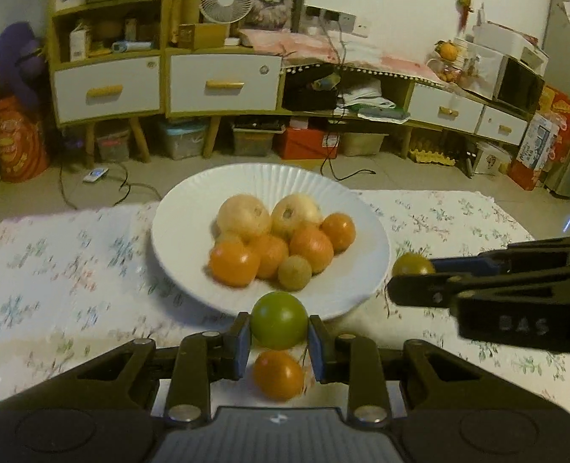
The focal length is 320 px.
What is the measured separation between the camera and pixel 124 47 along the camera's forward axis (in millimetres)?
775

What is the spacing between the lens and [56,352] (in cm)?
17.4

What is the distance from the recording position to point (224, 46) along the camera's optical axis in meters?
0.89

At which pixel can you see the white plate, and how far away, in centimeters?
(186,230), 27.2 centimeters

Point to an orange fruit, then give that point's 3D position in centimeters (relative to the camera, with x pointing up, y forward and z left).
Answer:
[278, 374], at (-9.0, 18.4, 0.4)

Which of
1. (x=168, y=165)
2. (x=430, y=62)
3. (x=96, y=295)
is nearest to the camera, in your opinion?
(x=96, y=295)

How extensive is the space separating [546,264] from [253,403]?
202mm

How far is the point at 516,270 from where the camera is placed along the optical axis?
0.487 feet

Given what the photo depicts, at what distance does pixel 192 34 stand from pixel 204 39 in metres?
0.04

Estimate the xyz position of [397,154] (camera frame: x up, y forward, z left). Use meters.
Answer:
(0.363, 1.387, -0.527)

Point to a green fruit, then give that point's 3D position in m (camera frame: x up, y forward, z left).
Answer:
(278,320), at (-0.041, 0.143, 0.003)

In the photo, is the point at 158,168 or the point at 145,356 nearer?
the point at 145,356

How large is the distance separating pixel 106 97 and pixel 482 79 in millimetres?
1615

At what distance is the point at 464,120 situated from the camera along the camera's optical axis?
4.109 ft

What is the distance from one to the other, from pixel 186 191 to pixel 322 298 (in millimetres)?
168

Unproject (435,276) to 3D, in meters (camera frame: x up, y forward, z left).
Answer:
(-0.022, 0.144, -0.076)

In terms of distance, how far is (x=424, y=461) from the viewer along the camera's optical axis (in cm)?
3.9

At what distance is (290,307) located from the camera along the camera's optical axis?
149 millimetres

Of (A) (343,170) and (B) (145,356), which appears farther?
(A) (343,170)

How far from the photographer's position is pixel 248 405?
0.19 metres
